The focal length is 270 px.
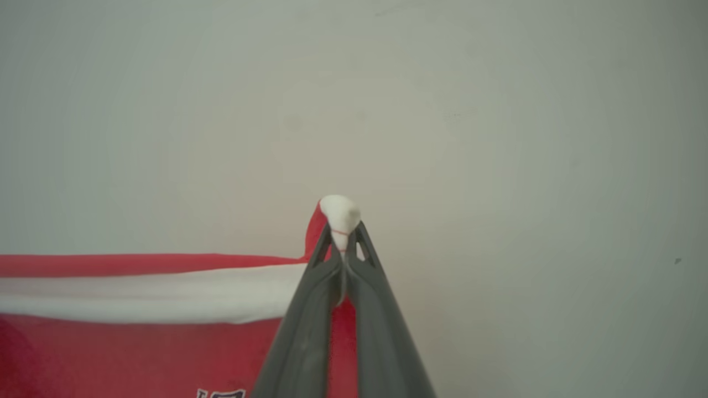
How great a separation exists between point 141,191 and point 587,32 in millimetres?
521

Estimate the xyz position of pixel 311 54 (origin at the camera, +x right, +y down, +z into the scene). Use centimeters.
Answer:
(-4.6, -17.9, 28.9)

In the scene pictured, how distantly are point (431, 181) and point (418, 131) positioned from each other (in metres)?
0.054

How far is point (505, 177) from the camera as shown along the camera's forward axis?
274mm

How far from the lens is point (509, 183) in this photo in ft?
0.899

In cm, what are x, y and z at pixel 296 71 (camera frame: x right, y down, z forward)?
(-6.3, -16.3, 29.3)

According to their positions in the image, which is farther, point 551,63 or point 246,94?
point 246,94

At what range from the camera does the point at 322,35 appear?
0.936ft

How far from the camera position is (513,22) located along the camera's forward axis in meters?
0.255

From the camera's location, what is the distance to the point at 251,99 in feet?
1.001

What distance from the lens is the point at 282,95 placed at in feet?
0.983

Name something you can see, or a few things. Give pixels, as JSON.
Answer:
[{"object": "garment", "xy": [144, 342]}]

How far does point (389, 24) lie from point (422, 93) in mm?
79

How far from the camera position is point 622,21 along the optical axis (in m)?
0.230

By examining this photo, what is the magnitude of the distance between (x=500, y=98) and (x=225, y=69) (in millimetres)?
301

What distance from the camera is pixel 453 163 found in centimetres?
28.1
